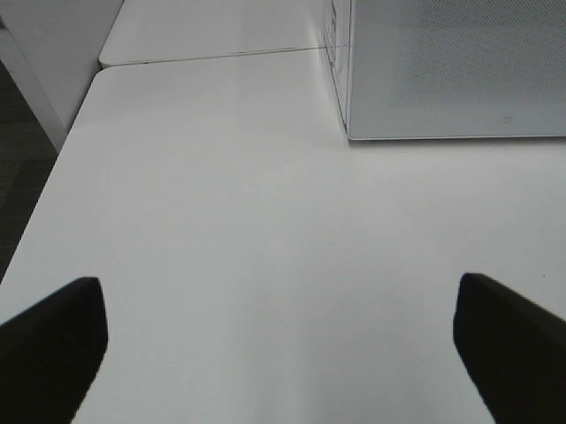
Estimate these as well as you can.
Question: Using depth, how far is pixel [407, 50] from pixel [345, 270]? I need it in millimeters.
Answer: Going straight from pixel [407, 50] to pixel [345, 270] covers 225 mm.

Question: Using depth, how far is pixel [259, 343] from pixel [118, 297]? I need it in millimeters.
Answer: Going straight from pixel [259, 343] to pixel [118, 297] covers 144 mm.

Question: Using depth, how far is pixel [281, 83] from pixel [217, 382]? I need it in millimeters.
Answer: Going straight from pixel [281, 83] to pixel [217, 382] covers 423 mm.

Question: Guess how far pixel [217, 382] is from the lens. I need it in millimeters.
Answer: The camera depth at pixel [217, 382] is 353 mm.

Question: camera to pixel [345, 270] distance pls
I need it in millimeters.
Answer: The distance from the camera to pixel [345, 270] is 414 mm.

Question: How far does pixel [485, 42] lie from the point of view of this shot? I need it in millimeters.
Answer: The camera is separated from pixel [485, 42] by 432 mm.

